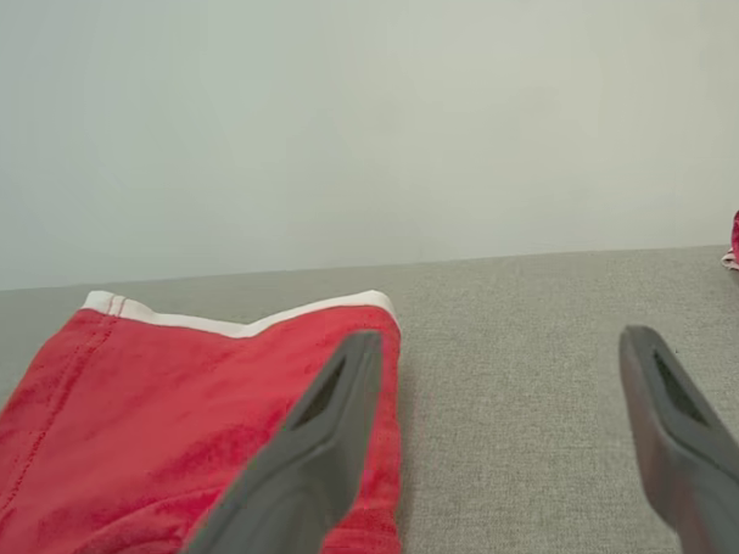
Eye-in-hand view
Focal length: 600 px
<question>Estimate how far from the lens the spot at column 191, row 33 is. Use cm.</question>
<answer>Around 65.7 cm.</answer>
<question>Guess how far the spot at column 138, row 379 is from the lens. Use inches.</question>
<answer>Around 11.3 in.</answer>
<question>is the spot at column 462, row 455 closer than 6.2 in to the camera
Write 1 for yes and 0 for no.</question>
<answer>0</answer>
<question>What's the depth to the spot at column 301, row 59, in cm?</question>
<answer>Around 63.7 cm.</answer>
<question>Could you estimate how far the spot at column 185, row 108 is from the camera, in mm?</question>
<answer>Around 697 mm.</answer>
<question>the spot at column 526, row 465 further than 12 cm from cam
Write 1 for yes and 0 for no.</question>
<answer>1</answer>
